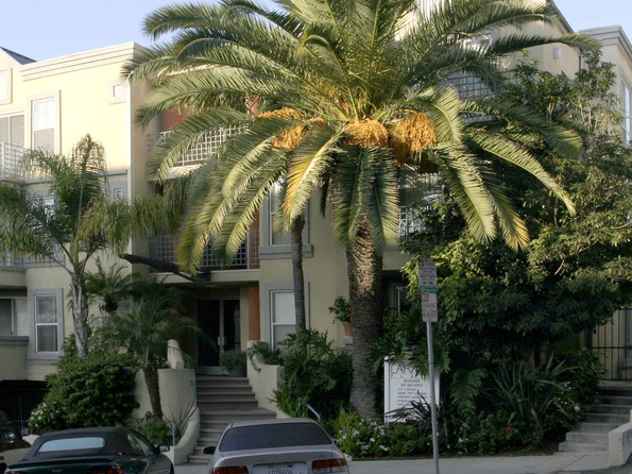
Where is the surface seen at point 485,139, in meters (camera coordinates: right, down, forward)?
(2.88, -1.65, 16.70)

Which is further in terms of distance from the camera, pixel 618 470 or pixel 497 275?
pixel 497 275

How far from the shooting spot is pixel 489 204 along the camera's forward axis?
15.7 metres

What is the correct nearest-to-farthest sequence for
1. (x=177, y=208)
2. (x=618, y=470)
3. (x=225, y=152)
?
(x=618, y=470), (x=225, y=152), (x=177, y=208)

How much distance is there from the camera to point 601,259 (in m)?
16.8

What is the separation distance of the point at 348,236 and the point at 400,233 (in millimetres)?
5698

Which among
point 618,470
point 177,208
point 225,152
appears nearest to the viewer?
point 618,470

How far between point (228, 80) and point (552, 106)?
5.89 m

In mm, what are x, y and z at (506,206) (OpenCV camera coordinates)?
(3176, -510, 16498)

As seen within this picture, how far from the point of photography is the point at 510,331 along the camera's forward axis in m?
17.2

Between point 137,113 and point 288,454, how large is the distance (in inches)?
393

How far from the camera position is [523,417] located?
661 inches

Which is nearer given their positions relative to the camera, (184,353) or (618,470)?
(618,470)

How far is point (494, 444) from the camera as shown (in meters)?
16.5

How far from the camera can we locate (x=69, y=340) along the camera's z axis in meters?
23.8

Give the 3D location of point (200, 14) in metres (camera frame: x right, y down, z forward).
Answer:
(-2.07, -3.97, 17.36)

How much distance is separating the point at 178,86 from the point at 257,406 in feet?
26.4

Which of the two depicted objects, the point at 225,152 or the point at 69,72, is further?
the point at 69,72

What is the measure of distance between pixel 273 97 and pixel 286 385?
6.18 metres

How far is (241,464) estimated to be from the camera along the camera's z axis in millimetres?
11197

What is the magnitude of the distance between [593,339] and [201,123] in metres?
9.45

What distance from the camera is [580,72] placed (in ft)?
59.5

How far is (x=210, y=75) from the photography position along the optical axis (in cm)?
1756
